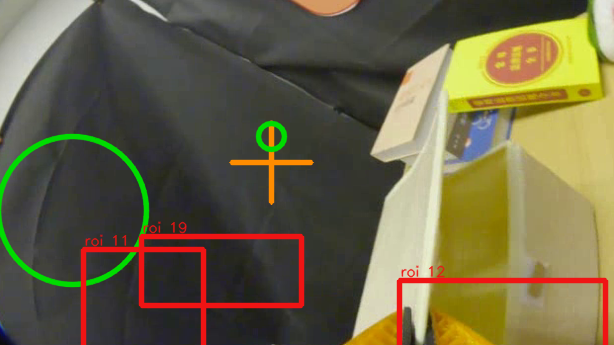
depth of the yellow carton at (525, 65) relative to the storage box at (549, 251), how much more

around 0.187 m

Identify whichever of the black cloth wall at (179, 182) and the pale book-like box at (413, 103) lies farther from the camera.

the black cloth wall

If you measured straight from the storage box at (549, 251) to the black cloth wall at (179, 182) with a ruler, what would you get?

around 0.988 m

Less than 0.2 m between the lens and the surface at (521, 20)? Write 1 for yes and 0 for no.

0

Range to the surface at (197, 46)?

around 1.004 m

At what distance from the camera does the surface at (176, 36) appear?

around 0.987 m

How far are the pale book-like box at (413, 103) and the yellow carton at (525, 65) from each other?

around 0.252 m

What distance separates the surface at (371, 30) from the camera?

around 0.751 m

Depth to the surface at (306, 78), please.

around 1.013 m

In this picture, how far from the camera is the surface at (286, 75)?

around 1.037 m

